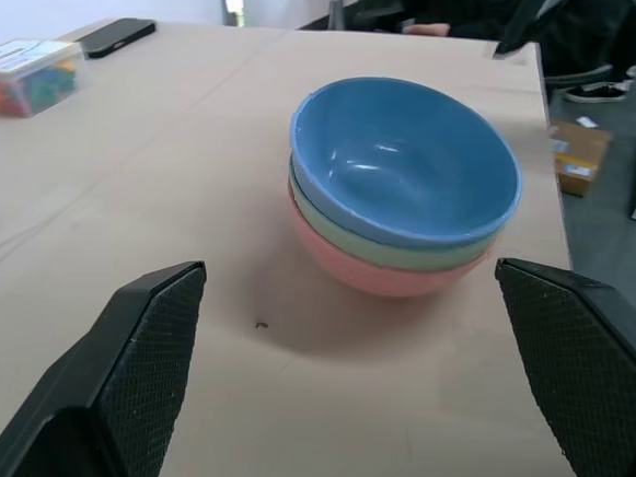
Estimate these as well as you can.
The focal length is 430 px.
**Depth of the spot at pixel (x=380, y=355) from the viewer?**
The spot at pixel (x=380, y=355) appears at a camera distance of 25.9cm.

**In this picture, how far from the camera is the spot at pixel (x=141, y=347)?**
The spot at pixel (x=141, y=347) appears at a camera distance of 6.7cm.

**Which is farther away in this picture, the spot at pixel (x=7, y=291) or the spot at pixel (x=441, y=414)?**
Of the two, the spot at pixel (x=7, y=291) and the spot at pixel (x=441, y=414), the farther is the spot at pixel (x=7, y=291).

